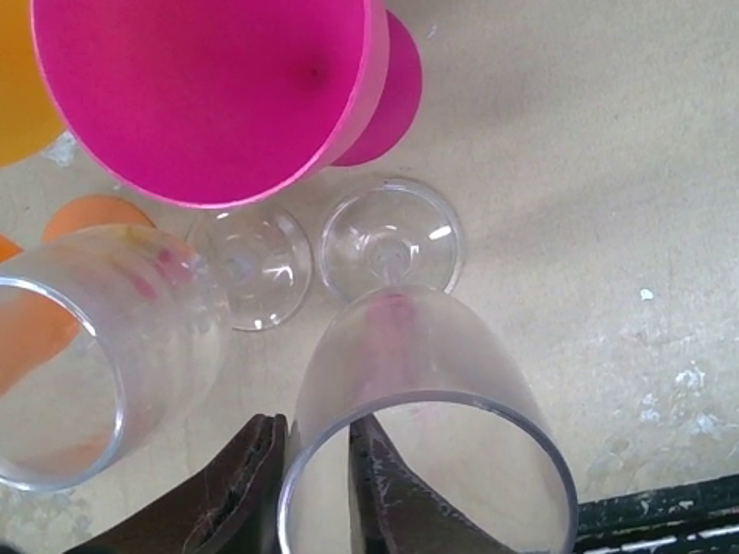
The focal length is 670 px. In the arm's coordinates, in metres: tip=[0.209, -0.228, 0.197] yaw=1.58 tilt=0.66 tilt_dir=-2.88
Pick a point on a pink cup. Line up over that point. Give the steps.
Pink cup: at (229, 59)
Spot straight below the gripper: (405, 294)
Gap right in the image ≈ -0.053 m
Gap up in the image ≈ 0.093 m
Image right, in the arm's axes = (cos(yaw), sin(yaw)) = (cos(1.58), sin(1.58)) = (-0.009, 1.000)
Image up, in the arm's axes = (-sin(yaw), cos(yaw)) = (-1.000, -0.009)
Move = gap right × image right + gap up × image up = -0.053 × (-0.009, 1.000) + 0.093 × (-1.000, -0.009) = (-0.093, -0.054) m
Target = tip + move = (0.209, -0.228) + (-0.093, -0.054) = (0.116, -0.282) m
Length of the move = √((-0.093)² + (-0.054)²) = 0.108 m
Lined up before moving (within 0.02 m)? 0.108 ≥ 0.02, so no
